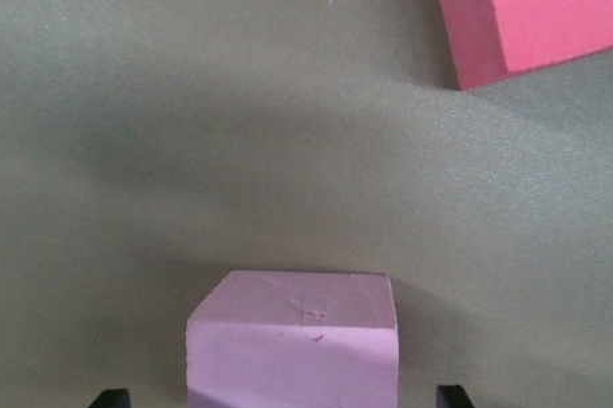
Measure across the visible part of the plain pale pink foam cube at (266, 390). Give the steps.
Physical size ≈ 6.1 cm
Edge pixels: (189, 389), (397, 393)
Apparent size = sqrt((397 - 189)^2 + (393 - 389)^2) = 208 px
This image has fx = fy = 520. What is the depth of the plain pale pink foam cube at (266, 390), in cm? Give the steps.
Depth = focal length * physical size / apparent size = 520 * 6.1 / 208 = 15.2 cm
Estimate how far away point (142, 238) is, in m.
0.211
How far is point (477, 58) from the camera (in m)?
0.162
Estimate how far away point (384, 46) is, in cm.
19.6
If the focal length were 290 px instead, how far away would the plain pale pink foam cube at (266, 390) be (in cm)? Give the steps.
Depth = focal length * physical size / apparent size = 290 * 6.1 / 208 = 8.5 cm
